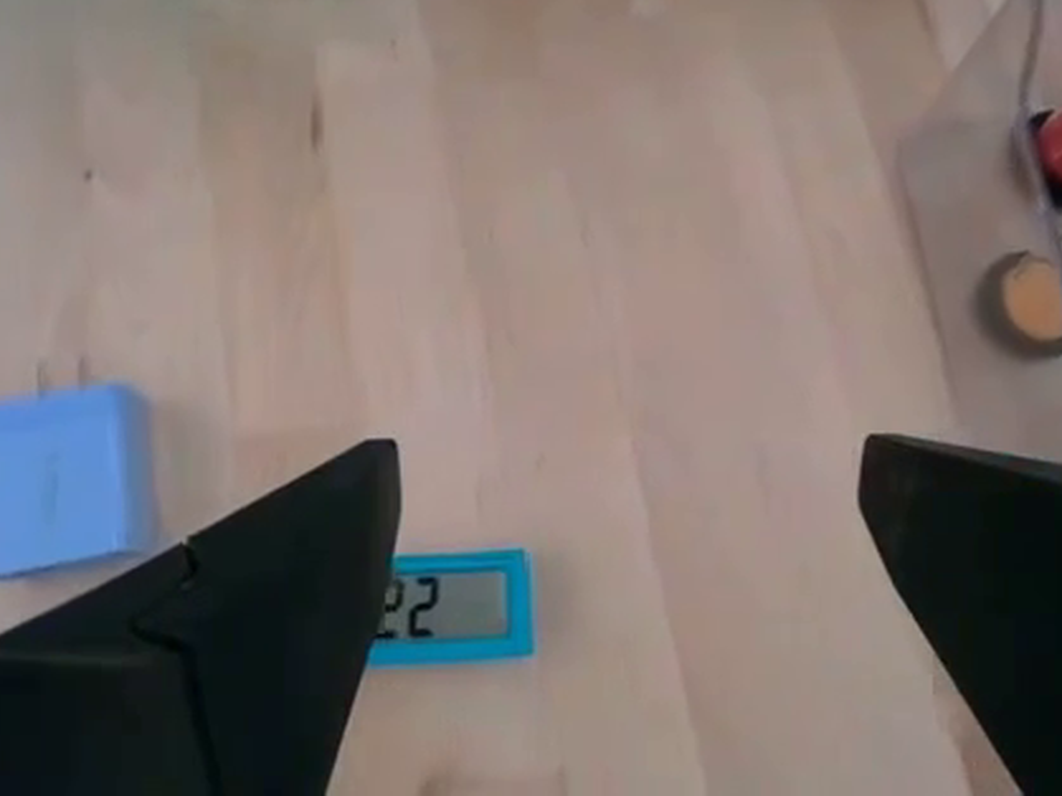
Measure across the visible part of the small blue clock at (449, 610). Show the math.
Physical size ≈ 3.5 cm
Opposite edges: (446, 554), (453, 663)
Apparent size = √((453 − 446)² + (663 − 554)²) = 109 px
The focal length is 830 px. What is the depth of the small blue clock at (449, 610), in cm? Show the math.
Depth = focal length × physical size ÷ apparent size = 830 × 3.5 ÷ 109 = 26.7 cm
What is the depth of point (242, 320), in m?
0.308
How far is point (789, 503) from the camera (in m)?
0.314
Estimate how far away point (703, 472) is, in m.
0.313
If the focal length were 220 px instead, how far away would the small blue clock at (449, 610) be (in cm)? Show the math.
Depth = focal length × physical size ÷ apparent size = 220 × 3.5 ÷ 109 = 7.1 cm
